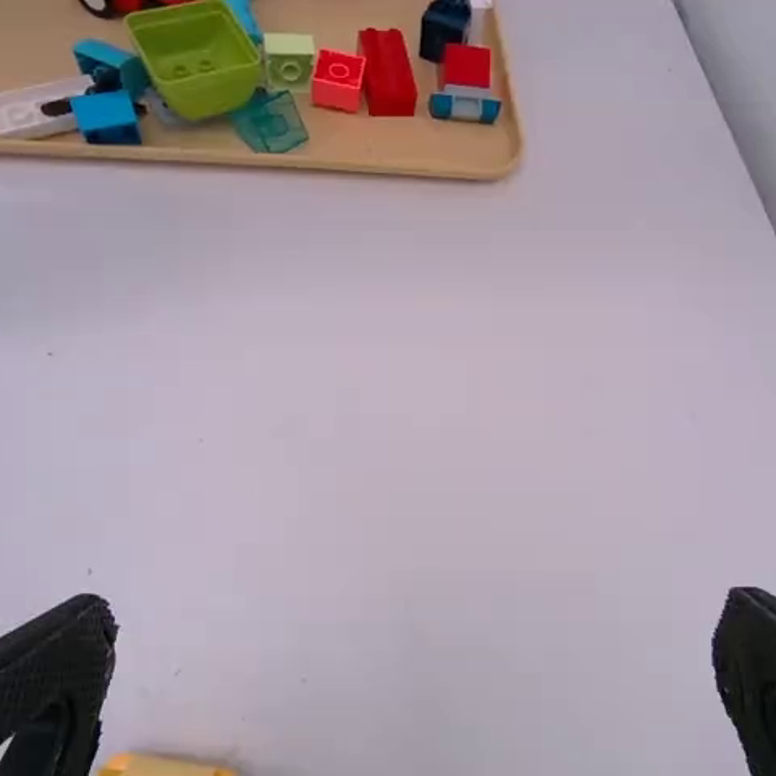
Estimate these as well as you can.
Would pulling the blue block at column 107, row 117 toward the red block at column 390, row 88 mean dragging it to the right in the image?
Yes.

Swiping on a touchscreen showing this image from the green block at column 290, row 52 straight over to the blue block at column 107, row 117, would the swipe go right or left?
Left.

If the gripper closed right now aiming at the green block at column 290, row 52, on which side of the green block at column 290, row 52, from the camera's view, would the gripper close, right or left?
Right.

